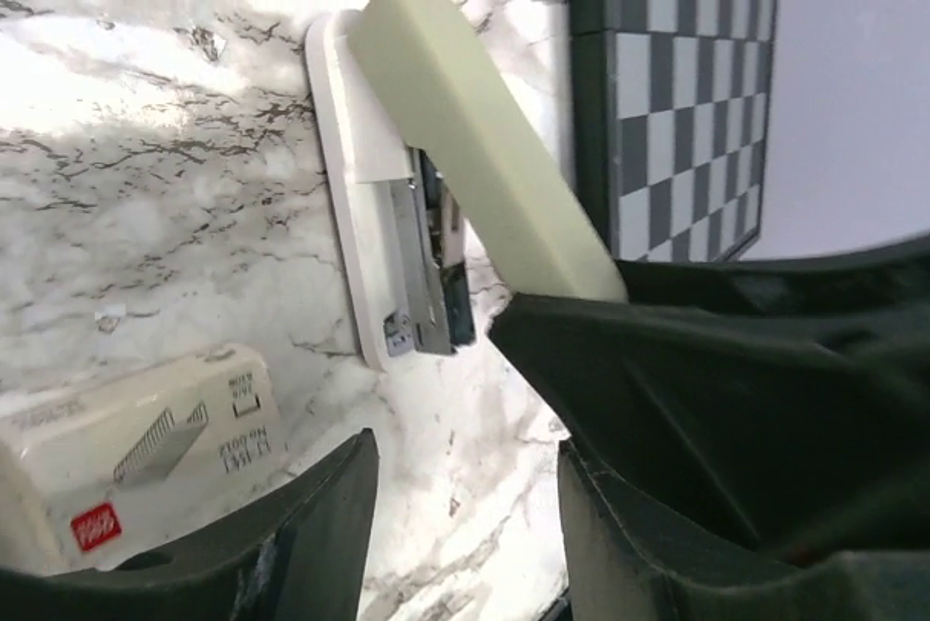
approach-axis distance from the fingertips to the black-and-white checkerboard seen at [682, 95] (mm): 255
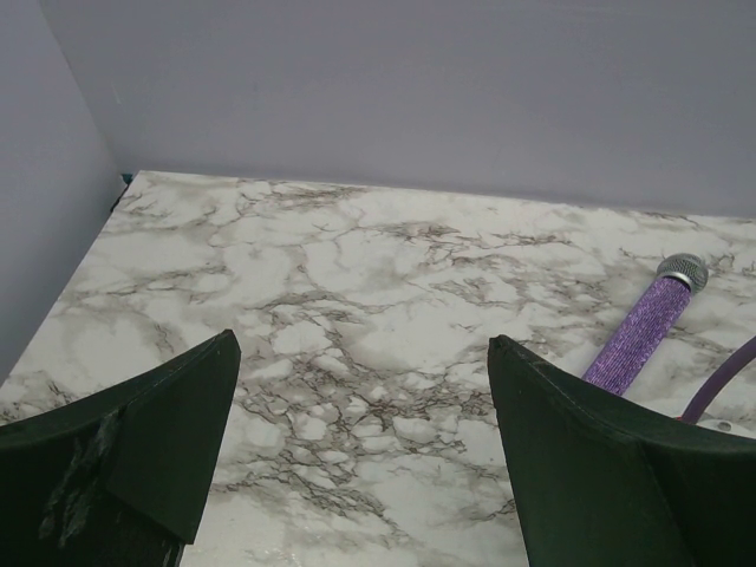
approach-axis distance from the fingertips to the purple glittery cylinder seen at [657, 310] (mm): 205
